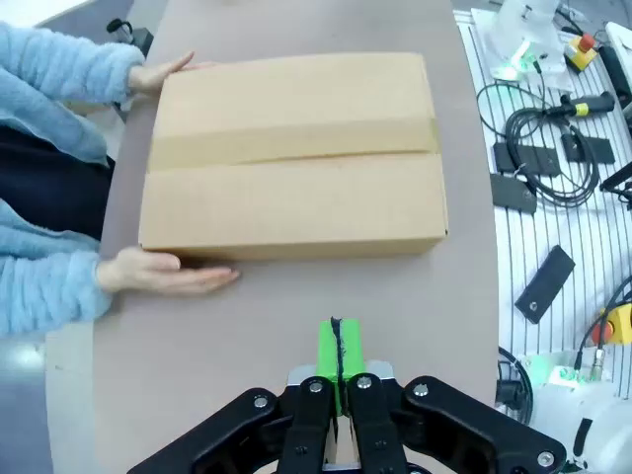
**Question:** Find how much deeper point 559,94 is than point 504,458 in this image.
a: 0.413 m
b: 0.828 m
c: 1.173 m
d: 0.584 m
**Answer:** d

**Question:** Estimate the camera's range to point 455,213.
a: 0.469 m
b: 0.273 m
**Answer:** a

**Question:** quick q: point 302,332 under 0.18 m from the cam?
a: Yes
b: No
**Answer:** b

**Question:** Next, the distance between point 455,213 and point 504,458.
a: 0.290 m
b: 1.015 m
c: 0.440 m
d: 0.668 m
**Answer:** c

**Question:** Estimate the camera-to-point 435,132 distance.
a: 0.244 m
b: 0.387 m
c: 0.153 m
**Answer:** b

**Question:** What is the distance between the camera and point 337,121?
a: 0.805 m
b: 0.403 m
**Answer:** b

